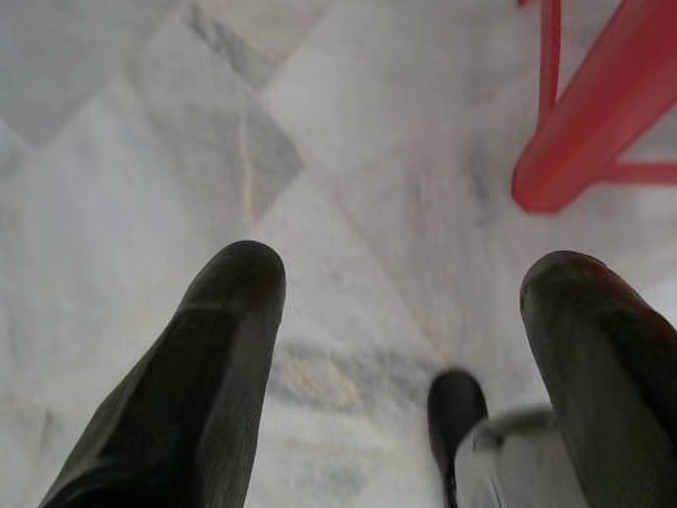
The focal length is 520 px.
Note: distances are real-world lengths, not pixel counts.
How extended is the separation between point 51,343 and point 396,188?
0.49m

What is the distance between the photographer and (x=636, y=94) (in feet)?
1.22

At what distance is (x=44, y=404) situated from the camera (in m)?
0.67

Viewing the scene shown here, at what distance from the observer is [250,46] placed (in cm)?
73.4

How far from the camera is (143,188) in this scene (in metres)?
0.72

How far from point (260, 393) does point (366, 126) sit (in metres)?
0.62

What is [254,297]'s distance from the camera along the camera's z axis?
0.286 ft

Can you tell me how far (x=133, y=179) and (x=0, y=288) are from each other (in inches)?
9.08

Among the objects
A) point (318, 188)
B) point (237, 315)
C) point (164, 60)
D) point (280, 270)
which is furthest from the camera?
point (164, 60)

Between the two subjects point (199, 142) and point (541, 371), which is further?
point (199, 142)

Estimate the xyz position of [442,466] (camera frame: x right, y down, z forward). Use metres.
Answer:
(0.115, 0.235, 0.564)

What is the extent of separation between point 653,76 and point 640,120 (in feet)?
0.19

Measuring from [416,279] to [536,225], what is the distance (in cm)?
16.2

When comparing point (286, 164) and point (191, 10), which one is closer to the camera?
point (286, 164)

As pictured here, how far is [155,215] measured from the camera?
2.307 ft

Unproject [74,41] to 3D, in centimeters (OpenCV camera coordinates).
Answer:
(-41.4, -33.5, 83.7)

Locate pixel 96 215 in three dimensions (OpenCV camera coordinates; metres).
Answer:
(-0.327, -0.053, 0.722)

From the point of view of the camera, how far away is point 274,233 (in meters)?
0.67

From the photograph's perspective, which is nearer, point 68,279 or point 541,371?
point 541,371

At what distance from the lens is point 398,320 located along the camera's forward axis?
619mm

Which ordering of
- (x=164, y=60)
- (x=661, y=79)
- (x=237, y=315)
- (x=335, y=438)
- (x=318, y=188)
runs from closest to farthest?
(x=237, y=315) < (x=661, y=79) < (x=335, y=438) < (x=318, y=188) < (x=164, y=60)

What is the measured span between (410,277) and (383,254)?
0.148ft

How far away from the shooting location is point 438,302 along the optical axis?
0.62m
